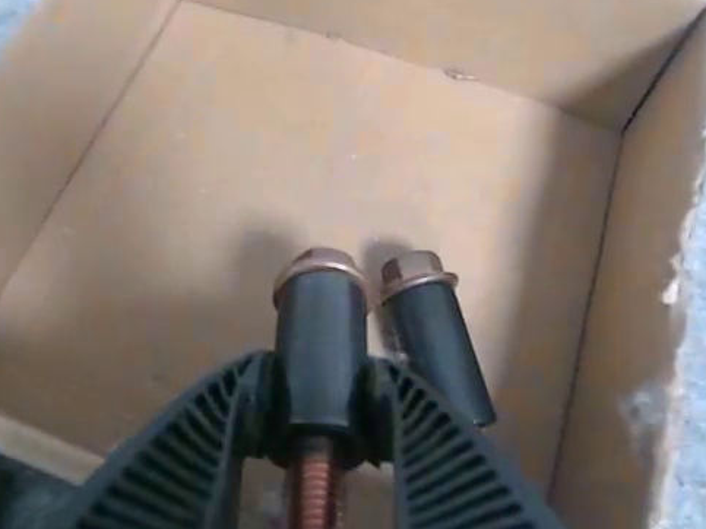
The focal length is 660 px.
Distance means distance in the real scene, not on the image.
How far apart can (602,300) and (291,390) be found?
9.2 cm

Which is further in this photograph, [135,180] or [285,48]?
[285,48]

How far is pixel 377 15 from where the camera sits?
0.20 metres

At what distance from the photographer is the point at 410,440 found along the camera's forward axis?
0.10m

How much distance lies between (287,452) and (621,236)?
10.6 centimetres

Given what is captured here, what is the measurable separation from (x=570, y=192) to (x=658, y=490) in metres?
0.10

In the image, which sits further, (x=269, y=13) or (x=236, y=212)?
(x=269, y=13)

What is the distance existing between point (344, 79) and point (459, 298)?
0.259 feet

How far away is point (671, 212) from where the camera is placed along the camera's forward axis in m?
0.15

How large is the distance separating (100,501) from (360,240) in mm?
111

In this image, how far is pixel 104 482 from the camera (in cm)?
8.8

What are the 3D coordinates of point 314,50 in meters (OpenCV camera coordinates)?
(-0.012, -0.068, 0.209)

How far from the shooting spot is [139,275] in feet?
0.58

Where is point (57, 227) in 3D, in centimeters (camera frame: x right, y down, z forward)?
(-8.0, -1.0, 18.0)

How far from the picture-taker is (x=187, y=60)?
0.672 ft

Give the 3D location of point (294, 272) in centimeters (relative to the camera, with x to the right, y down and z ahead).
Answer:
(-1.1, 0.2, 12.9)

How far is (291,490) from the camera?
4.17 inches

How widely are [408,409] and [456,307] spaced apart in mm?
53

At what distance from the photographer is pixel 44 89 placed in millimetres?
160

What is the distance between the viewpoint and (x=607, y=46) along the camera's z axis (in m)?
0.18

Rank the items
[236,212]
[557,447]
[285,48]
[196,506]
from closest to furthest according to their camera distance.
[196,506]
[557,447]
[236,212]
[285,48]

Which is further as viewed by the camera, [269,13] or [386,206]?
[269,13]

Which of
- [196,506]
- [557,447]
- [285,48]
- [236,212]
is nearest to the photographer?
[196,506]
